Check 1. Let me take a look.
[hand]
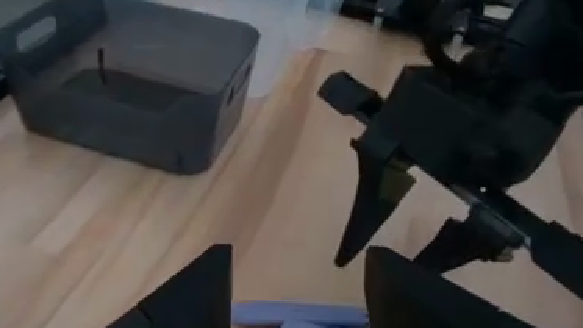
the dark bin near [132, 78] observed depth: 511 mm
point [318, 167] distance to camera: 450 mm
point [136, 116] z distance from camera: 380 mm
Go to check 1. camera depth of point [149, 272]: 335 mm
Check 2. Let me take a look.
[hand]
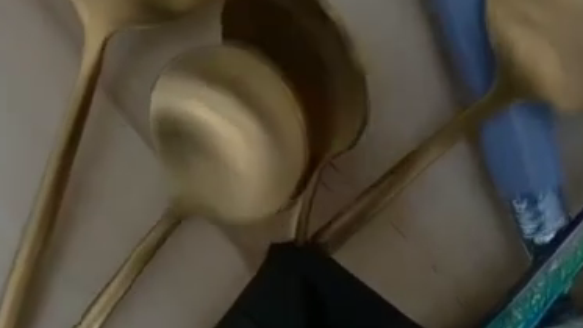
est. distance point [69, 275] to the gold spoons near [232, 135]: 65 mm
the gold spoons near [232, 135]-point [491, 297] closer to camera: the gold spoons near [232, 135]
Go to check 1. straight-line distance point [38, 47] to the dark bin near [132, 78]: 97 mm
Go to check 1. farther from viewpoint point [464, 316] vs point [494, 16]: point [494, 16]
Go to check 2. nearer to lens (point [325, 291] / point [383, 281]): point [325, 291]
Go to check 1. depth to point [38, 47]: 437 mm
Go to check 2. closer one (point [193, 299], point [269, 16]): point [269, 16]
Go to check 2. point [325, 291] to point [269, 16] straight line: 52 mm
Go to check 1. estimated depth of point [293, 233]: 384 mm
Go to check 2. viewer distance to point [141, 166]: 118 mm
